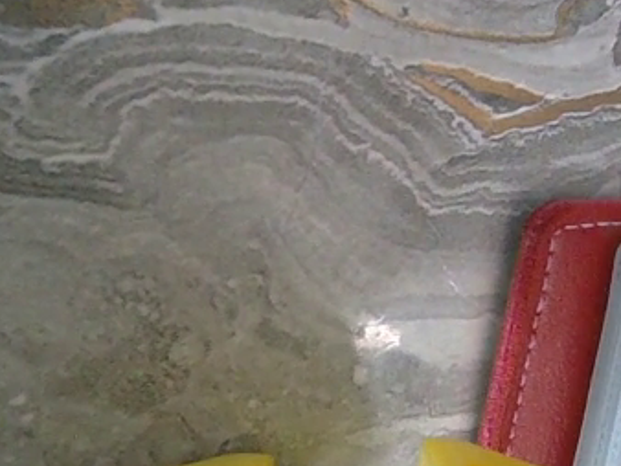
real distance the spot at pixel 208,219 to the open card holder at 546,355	5.3 centimetres
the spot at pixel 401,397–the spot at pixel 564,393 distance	2.5 centimetres
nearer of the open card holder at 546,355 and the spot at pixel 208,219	the spot at pixel 208,219
